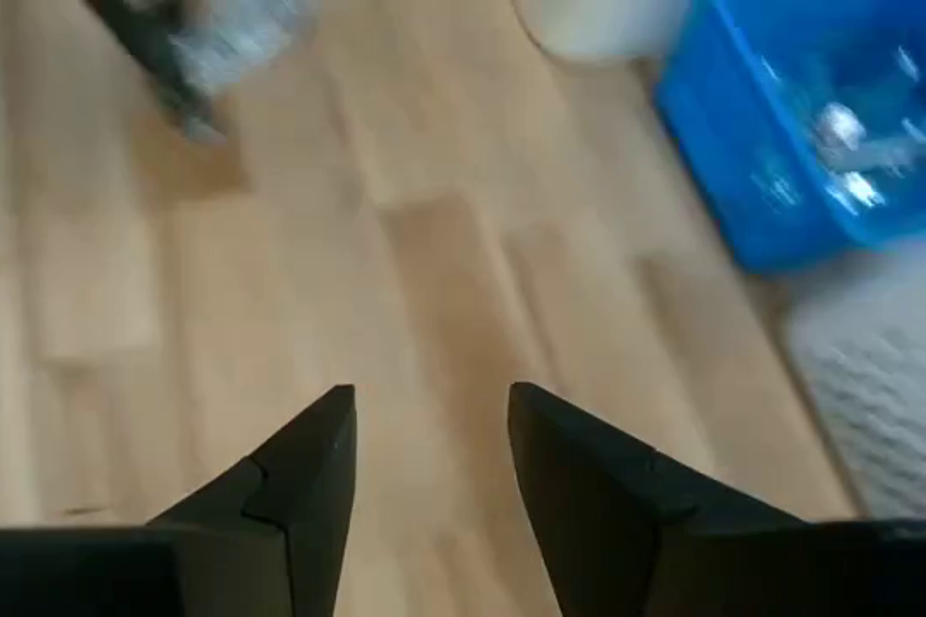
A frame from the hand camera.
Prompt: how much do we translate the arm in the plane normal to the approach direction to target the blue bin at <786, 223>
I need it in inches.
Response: right by 5.0 in, up by 0.6 in

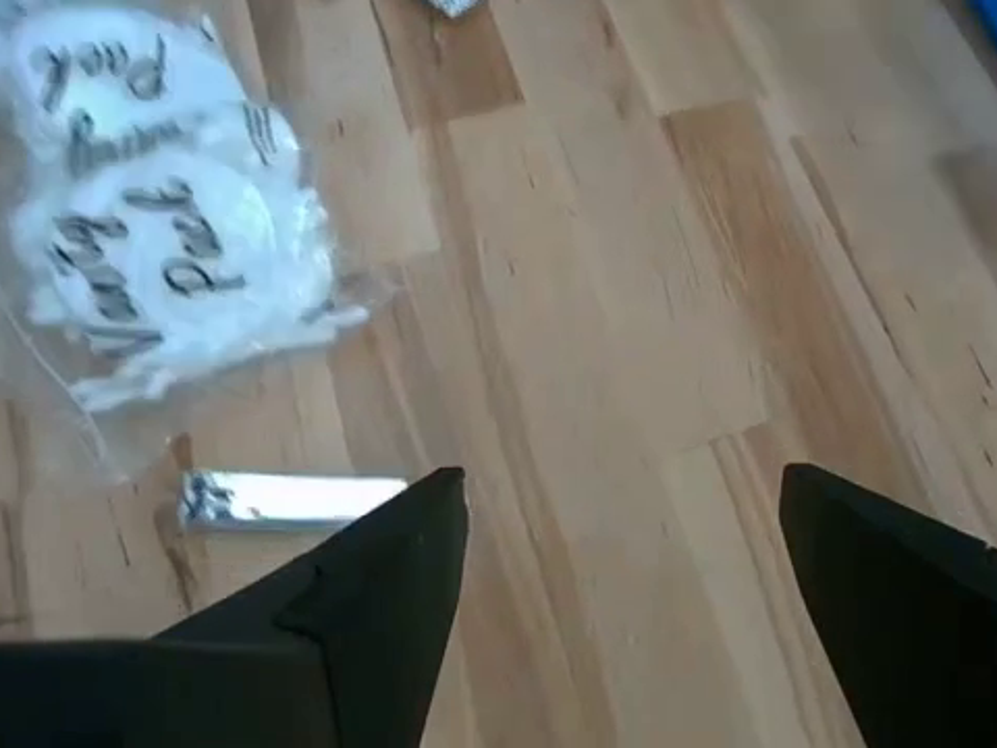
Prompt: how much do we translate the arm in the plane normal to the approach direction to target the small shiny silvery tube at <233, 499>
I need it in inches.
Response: left by 4.1 in, down by 1.6 in

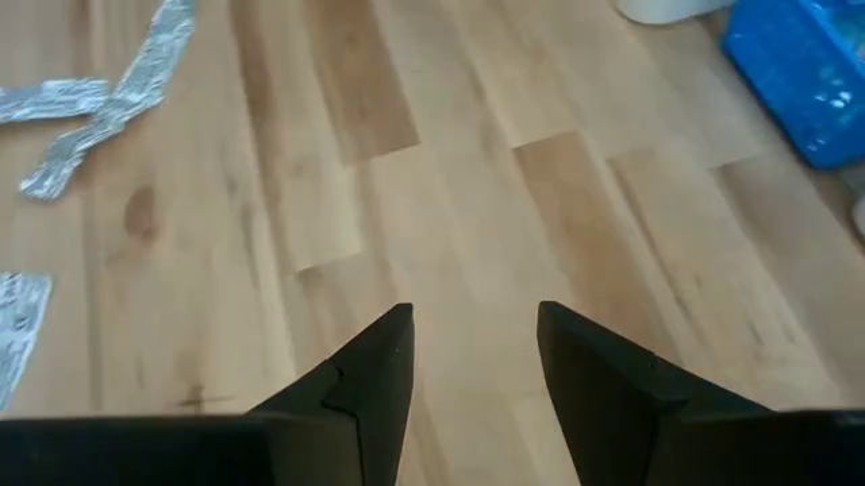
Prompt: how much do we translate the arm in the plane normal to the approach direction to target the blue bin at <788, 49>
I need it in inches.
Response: right by 5.9 in, up by 2.7 in

